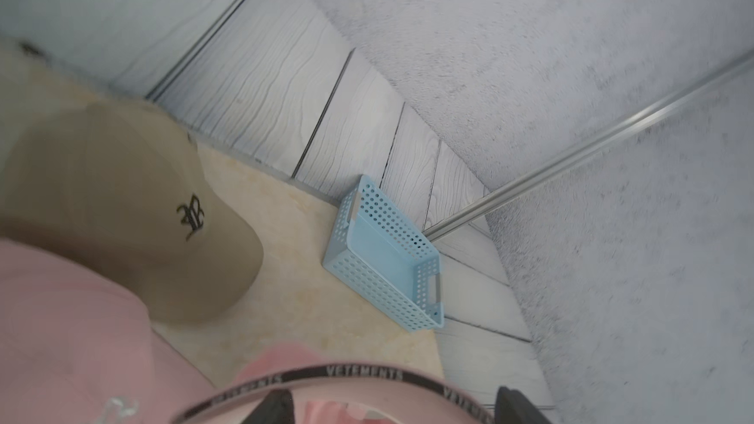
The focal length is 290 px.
After going 10 cm forward, am I still short of the brim at pixel (x=188, y=290)? Answer yes or no. Answer: Yes.
Side offset from my fingertips to the brim at pixel (x=188, y=290)? Answer: Left: 21.9 cm.
Quick one: in the hand's frame, is the tan cap up or down from the tool line, and how far? Answer: Up: 1.0 cm.
Relative to where the hand is now, is the tan cap left or right? Answer: Left.
